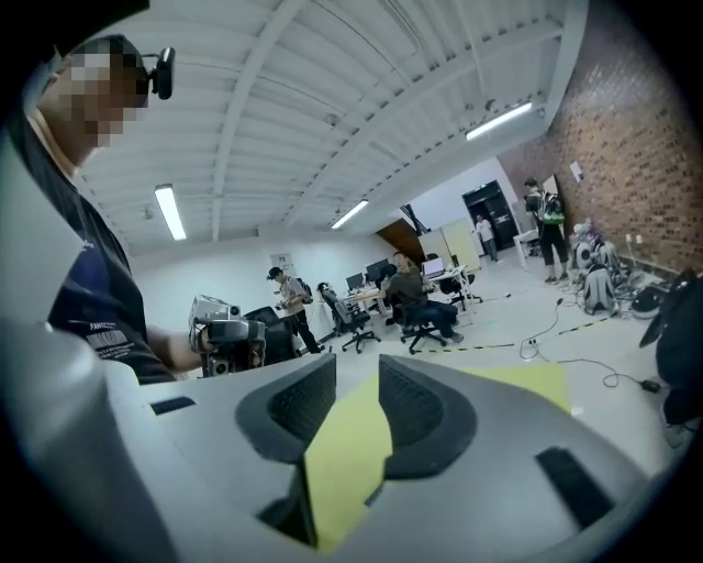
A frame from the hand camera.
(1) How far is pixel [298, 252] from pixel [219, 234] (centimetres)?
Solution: about 174.6 cm
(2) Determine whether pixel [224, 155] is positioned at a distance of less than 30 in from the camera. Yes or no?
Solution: no
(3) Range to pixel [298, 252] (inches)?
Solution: about 148.0 in
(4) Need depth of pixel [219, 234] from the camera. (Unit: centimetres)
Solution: about 274.5 cm
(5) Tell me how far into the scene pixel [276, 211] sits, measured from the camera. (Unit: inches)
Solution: about 122.2 in
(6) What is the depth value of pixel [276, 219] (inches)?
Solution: about 133.3 in
